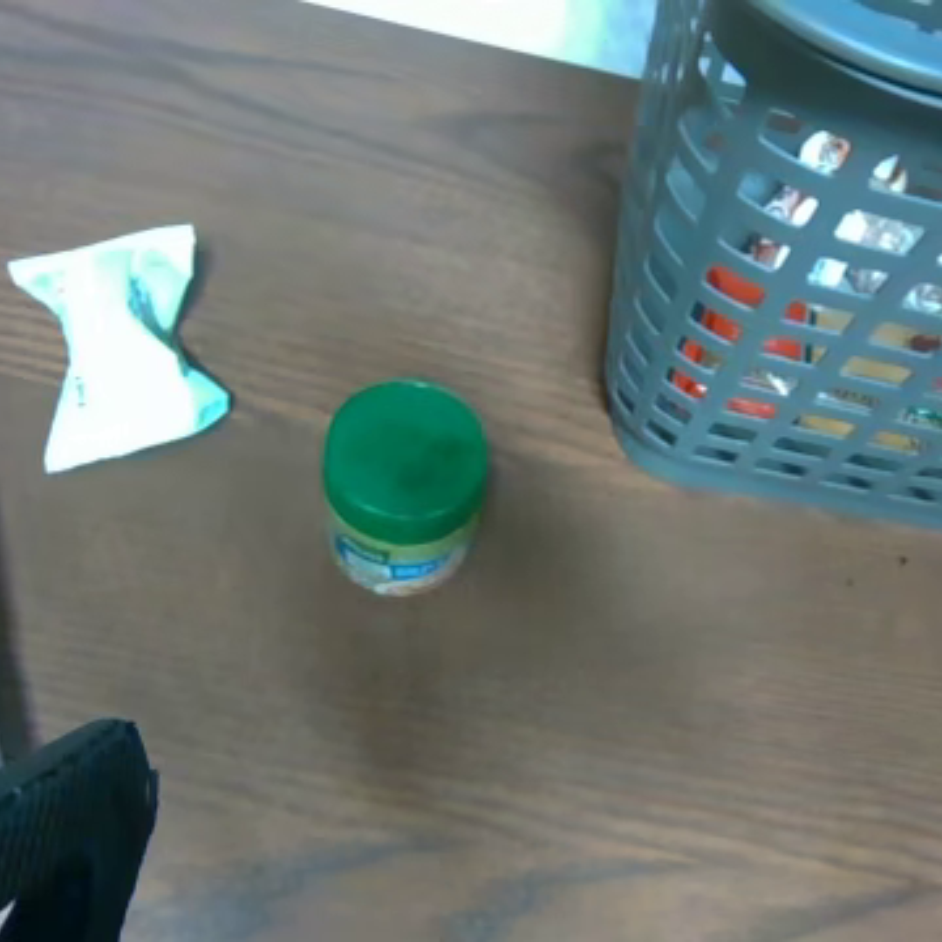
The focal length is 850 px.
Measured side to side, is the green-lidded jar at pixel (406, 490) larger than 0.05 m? yes
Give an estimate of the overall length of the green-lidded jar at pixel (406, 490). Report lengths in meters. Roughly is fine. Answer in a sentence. At full length, the green-lidded jar at pixel (406, 490) measures close to 0.10 m.
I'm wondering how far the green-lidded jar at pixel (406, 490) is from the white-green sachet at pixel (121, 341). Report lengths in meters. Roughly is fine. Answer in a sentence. A string stretched from the white-green sachet at pixel (121, 341) to the green-lidded jar at pixel (406, 490) would measure 0.16 m.
